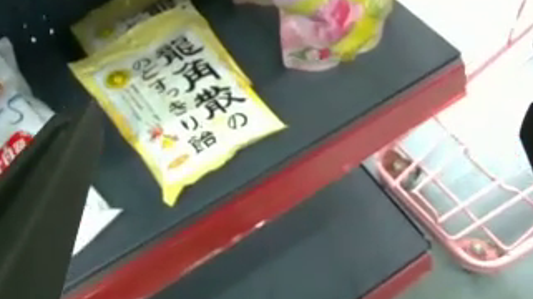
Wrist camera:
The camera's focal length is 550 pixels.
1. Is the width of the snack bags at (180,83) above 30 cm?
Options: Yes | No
No
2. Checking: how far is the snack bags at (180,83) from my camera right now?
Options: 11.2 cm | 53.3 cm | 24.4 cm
53.3 cm
